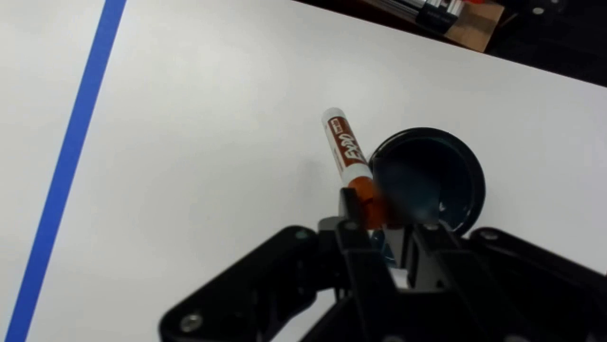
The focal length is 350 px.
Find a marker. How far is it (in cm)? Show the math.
Location: (344, 143)
Endpoints: (340, 175), (367, 163)
Apparent size = √((367 - 340)² + (175 - 163)²) = 30 px
Physical size ≈ 1.7 cm
Depth = focal length × physical size / apparent size = 350 × 1.7 / 30 = 19.8 cm
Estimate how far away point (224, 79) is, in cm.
39.6
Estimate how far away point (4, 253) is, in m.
0.40
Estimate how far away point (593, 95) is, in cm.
38.4
